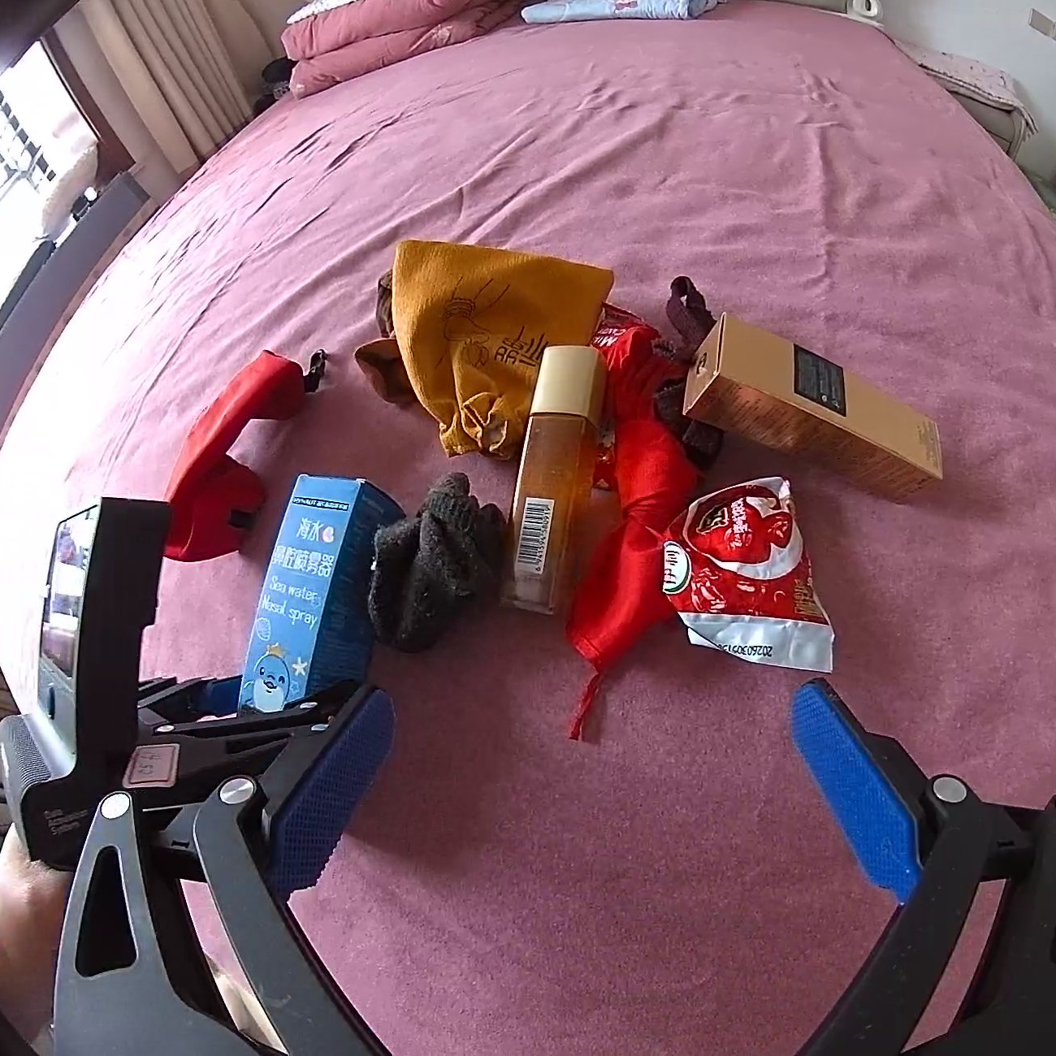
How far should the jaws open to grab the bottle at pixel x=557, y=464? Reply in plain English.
Best guess: 32 mm.
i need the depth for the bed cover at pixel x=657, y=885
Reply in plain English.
Somewhere near 176 mm.
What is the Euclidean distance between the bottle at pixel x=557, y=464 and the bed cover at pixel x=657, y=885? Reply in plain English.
About 188 mm.
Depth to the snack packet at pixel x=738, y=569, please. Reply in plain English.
Close to 186 mm.
